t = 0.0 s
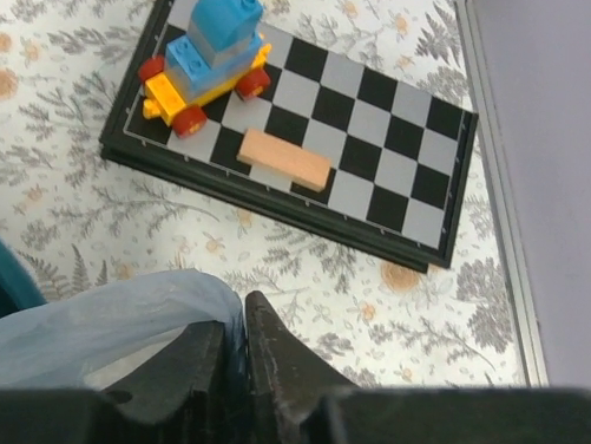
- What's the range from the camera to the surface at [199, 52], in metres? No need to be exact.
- 0.35 m
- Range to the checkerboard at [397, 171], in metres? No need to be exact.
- 0.47 m
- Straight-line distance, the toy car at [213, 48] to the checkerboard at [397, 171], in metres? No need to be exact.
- 0.21 m
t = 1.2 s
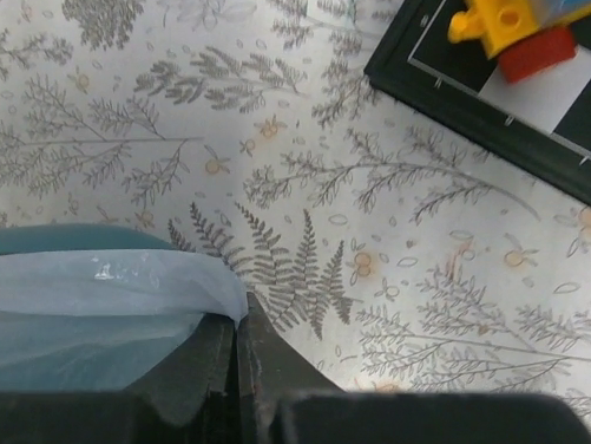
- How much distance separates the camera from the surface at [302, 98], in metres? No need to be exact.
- 0.30 m
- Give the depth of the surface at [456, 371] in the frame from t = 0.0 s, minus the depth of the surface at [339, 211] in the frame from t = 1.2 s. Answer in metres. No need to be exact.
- 0.19 m
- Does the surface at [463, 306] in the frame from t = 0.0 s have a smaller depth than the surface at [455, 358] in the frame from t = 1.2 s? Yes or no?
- No
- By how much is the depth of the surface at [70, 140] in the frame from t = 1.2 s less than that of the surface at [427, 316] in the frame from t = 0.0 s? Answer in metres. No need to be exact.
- 0.16 m
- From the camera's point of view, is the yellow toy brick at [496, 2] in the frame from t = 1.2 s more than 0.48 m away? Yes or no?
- No
